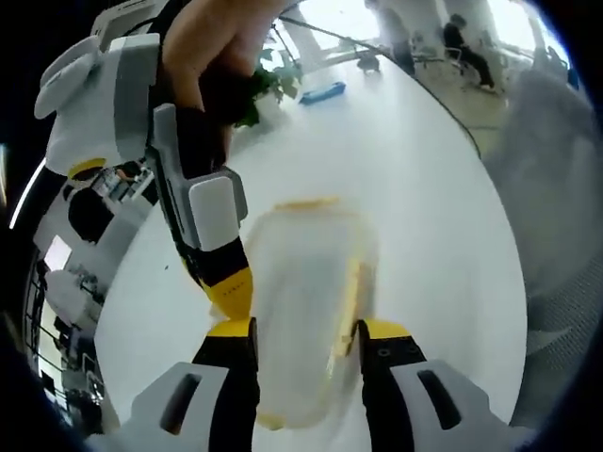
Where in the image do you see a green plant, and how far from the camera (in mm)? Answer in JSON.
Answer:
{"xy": [264, 85], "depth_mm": 513}

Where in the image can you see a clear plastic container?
(303, 282)

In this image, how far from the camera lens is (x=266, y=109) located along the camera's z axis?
55.4 centimetres

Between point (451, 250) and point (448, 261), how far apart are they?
13 millimetres

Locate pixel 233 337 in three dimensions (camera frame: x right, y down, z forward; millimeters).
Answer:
(-34, 50, 77)

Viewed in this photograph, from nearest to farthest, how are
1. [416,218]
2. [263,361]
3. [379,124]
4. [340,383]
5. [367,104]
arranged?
[340,383]
[263,361]
[416,218]
[379,124]
[367,104]

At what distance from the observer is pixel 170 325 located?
254mm

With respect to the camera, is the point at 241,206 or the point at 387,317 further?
the point at 387,317

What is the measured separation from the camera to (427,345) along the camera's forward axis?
0.124 m

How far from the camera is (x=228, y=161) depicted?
0.591 metres

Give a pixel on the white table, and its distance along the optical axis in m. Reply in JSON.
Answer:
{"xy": [443, 217], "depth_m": 0.186}

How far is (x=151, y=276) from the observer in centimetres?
38.3

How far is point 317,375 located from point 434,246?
0.555ft

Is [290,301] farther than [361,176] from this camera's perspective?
No

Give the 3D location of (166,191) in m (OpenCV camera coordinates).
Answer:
(-0.095, -0.024, 0.109)

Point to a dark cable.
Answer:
[448,110]

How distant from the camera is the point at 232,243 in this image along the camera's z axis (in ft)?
0.305

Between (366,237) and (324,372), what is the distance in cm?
14.7

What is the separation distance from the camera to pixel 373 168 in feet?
0.921

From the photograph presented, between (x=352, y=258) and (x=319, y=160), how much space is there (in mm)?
214

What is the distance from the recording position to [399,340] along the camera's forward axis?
0.075 metres
